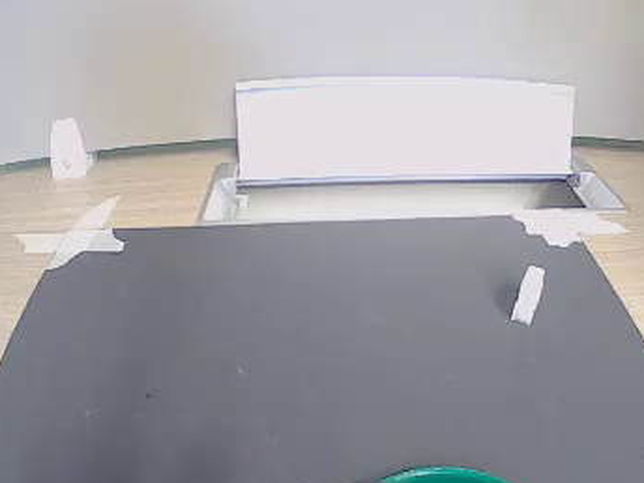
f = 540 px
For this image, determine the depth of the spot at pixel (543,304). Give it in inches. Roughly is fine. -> 12 inches.
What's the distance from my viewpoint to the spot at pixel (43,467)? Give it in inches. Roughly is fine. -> 7 inches.
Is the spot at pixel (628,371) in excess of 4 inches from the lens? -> Yes.
